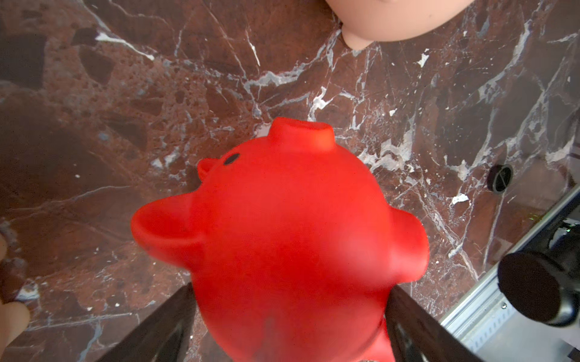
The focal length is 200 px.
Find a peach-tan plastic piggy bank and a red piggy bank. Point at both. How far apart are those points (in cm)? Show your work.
Peach-tan plastic piggy bank: pixel (381, 20), depth ≈ 10.4 cm
Red piggy bank: pixel (291, 240), depth ≈ 6.8 cm
Offset across the image ≈ 10.6 cm
Depth offset = 10.4 - 6.8 = 3.6 cm
Total distance = sqrt(offset across the image^2 + depth offset^2) = sqrt(10.6^2 + 3.6^2) = 11.2 cm
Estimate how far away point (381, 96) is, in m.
0.173
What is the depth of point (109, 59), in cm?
11.3
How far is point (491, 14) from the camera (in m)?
0.191
